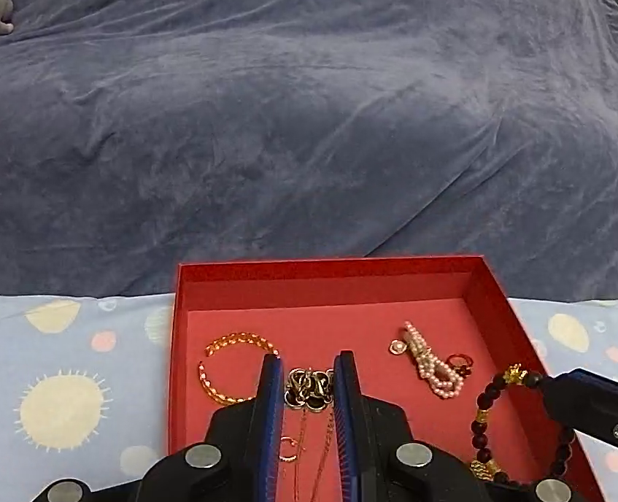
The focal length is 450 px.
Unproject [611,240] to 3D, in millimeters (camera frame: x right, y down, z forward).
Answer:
(684, -26, 861)

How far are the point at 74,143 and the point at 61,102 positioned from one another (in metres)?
0.077

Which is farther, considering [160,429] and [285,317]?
[285,317]

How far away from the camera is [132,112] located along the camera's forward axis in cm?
66.4

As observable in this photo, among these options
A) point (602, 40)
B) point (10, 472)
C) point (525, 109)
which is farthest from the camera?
point (602, 40)

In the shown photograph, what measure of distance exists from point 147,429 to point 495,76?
94.6 cm

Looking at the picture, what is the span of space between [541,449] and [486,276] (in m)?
0.145

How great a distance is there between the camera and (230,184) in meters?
0.730

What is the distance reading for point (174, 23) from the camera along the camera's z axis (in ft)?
2.913

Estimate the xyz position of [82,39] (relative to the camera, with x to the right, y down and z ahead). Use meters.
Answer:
(-0.495, -0.464, 0.820)

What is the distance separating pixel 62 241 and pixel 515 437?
0.778m

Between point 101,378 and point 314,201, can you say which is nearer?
point 101,378

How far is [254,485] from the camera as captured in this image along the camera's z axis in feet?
0.228

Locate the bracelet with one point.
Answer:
(485,425)

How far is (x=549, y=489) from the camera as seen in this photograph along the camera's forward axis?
62 millimetres

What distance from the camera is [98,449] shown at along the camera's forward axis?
0.245 meters

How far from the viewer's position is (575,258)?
85.6 cm

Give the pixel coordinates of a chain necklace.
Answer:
(308, 388)

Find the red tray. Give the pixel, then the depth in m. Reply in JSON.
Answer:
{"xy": [193, 352], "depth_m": 0.314}

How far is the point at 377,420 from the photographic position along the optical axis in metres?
0.088
